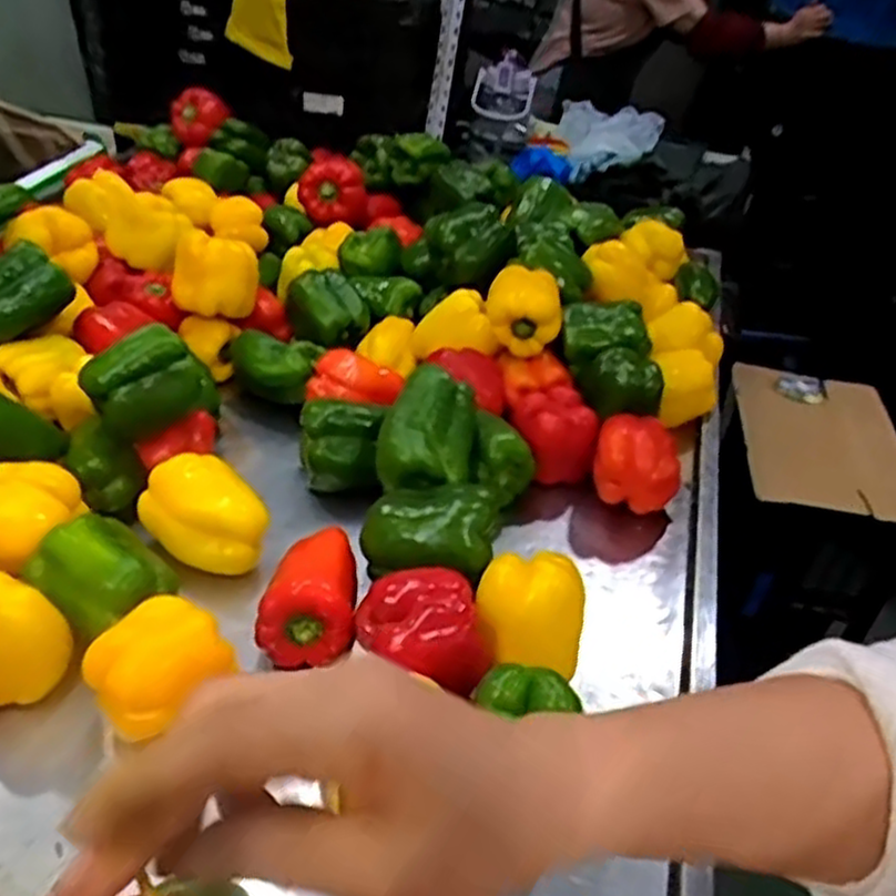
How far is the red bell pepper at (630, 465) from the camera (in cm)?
85.2
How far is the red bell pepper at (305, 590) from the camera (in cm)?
69.1
